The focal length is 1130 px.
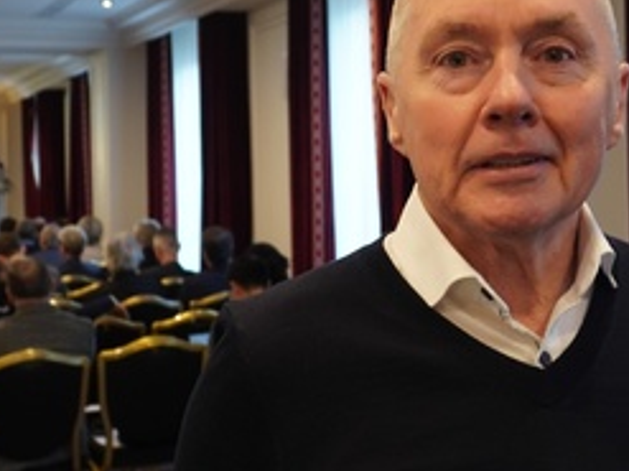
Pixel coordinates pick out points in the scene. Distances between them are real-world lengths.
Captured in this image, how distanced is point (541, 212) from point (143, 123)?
32.5 ft

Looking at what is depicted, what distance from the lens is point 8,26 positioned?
10257 mm

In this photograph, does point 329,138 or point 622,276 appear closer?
point 622,276

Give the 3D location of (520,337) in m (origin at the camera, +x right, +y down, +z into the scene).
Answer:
(0.19, 0.09, 1.04)

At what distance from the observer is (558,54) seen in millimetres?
1017

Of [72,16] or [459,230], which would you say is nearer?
[459,230]

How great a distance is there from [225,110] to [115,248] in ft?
6.50

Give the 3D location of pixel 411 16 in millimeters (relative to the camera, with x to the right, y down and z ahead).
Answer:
(91, -206, 1052)

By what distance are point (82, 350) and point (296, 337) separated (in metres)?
3.65

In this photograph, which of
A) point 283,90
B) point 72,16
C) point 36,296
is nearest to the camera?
point 36,296

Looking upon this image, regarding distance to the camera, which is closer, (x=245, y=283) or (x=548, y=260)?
(x=548, y=260)

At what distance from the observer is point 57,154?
580 inches

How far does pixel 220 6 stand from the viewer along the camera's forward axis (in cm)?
832

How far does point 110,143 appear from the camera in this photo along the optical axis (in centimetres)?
1060

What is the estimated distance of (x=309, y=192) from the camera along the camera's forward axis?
731cm

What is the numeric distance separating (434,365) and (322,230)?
6135 mm

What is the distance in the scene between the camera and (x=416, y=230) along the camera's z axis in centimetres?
108

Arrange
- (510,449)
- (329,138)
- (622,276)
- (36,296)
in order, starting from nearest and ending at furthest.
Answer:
1. (510,449)
2. (622,276)
3. (36,296)
4. (329,138)

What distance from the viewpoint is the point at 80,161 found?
42.5ft

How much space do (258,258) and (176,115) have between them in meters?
5.10

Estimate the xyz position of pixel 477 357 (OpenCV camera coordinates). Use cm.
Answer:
(15, 11, 102)

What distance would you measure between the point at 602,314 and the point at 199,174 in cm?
847

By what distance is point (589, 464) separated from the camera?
3.27 feet
